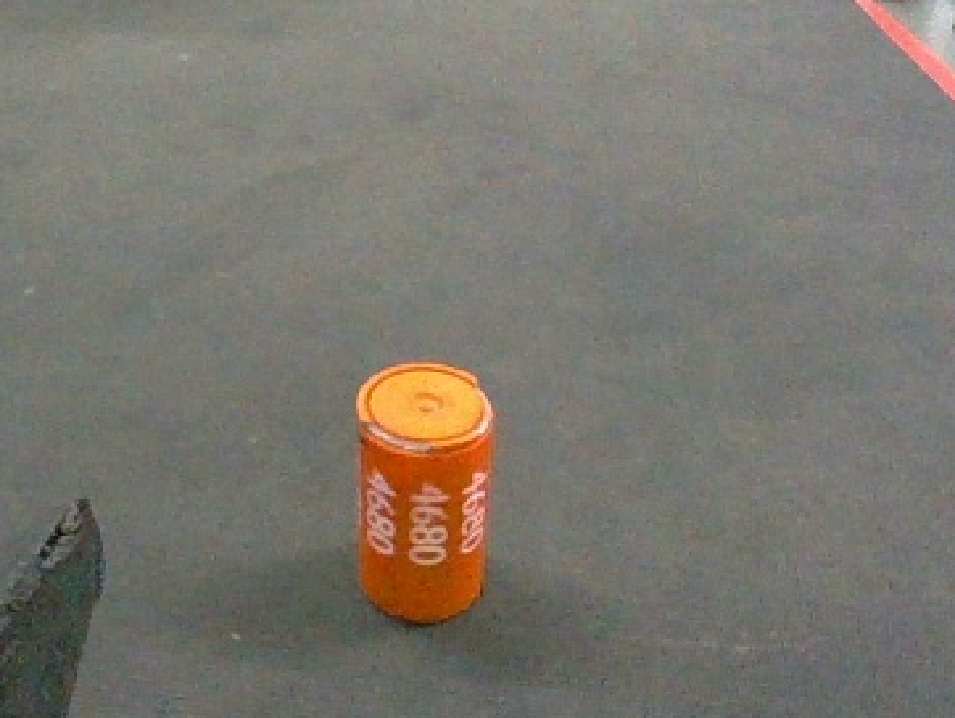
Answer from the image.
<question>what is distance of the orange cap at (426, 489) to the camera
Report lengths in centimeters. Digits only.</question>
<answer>33.6</answer>
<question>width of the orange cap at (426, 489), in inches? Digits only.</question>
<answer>1.6</answer>
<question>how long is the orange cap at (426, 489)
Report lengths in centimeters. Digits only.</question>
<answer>9.1</answer>
